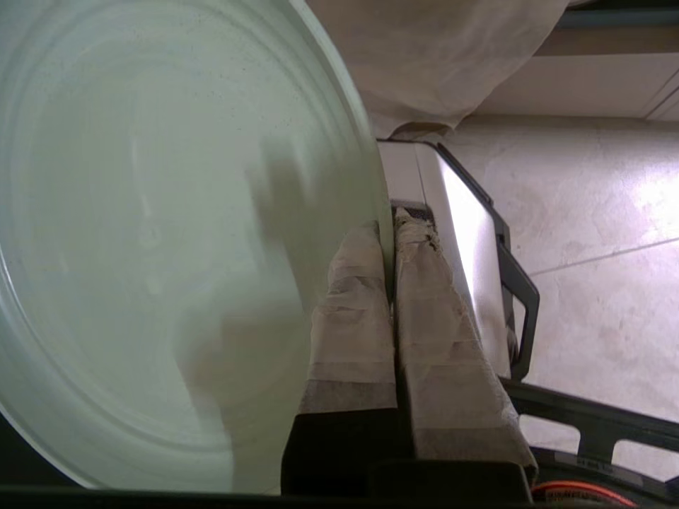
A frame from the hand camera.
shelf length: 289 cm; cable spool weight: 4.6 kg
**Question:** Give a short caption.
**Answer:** Taped gripper holding a round object's rim

**Question:** Pixel [474, 66] vs pixel [474, 90]: is the first one nearer the camera? Format: JSON
**Answer:** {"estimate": true}

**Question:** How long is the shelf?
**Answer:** The shelf is 289 cm long.

**Question:** What depth would a depth sensor at the camera report for the mint-green plate at [129, 241], in centimeters? Format: JSON
**Answer:** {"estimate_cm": 19.8}

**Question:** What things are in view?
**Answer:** A large round pale green object, a gripper with tape-wrapped fingers, a silver and black object, a beige sheet-like material and a pale tiled floor.

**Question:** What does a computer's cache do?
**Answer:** It keeps frequently used data close at hand so it can be reached faster.

**Question:** Distance, the mint-green plate at [129, 241] to pixel [331, 167], in centimeters? Format: JSON
**Answer:** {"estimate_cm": 10.3}

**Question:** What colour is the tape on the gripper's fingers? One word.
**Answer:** Beige

